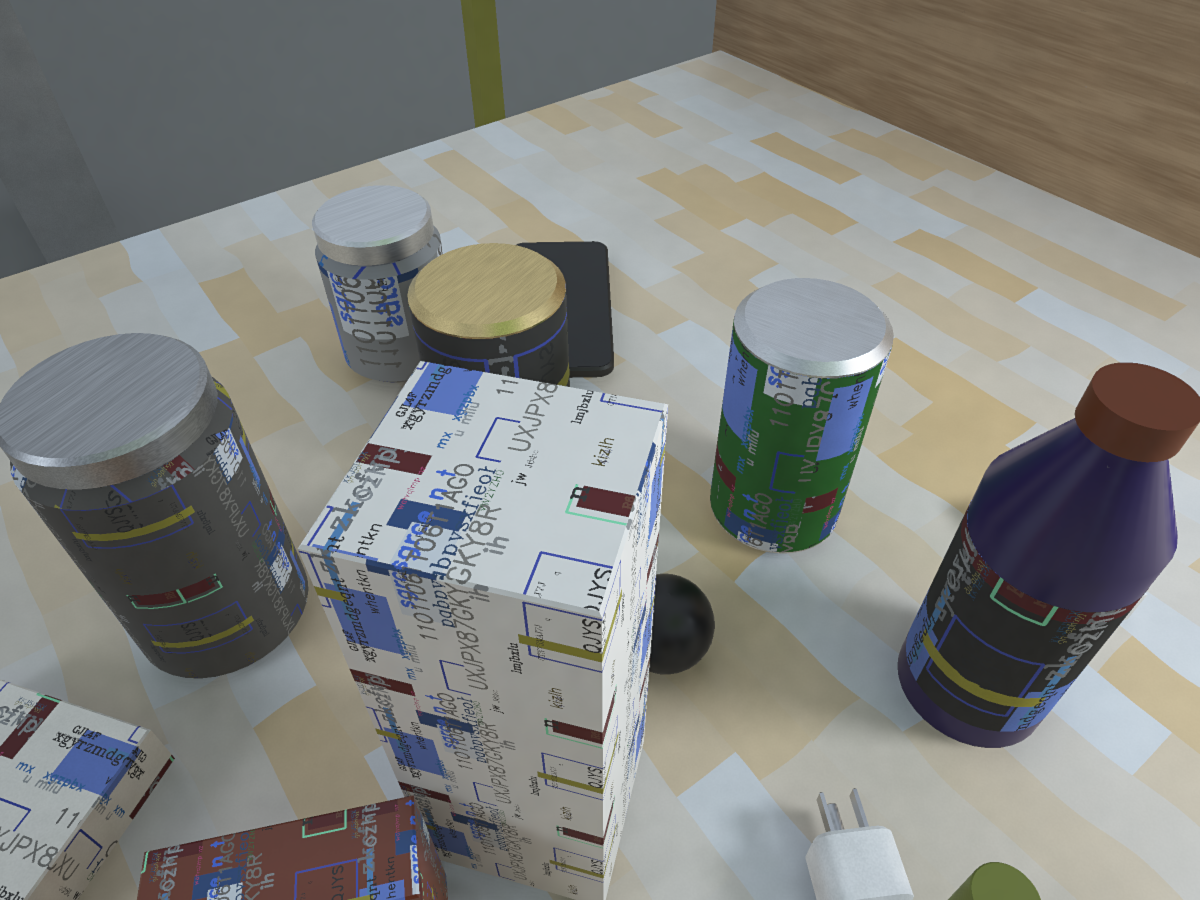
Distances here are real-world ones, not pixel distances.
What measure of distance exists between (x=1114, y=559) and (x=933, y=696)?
0.109 metres

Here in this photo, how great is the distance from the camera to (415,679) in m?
0.209

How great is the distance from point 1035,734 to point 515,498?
278mm

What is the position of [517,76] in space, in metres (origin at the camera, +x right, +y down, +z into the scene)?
(-0.246, -1.113, 2.480)

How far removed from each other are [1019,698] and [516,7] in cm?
309.4

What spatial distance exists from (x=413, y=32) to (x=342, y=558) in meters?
2.969

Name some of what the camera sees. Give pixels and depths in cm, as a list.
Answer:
- plug (855, 859): 28.7 cm
- can (795, 410): 34.2 cm

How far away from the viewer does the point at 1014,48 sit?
25.02 inches

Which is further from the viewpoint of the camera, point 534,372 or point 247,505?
point 534,372

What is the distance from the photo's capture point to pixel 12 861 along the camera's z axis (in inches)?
11.36

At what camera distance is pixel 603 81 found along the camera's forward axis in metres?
2.451

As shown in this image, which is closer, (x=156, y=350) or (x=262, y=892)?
(x=262, y=892)

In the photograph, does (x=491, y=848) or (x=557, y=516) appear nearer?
(x=557, y=516)

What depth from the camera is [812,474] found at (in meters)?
0.368

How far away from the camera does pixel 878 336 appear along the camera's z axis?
0.338 meters

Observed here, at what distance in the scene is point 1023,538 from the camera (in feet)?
0.881

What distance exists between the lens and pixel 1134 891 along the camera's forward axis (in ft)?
1.000

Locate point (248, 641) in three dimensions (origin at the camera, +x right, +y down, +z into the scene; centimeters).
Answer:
(-15.0, 8.2, 35.6)
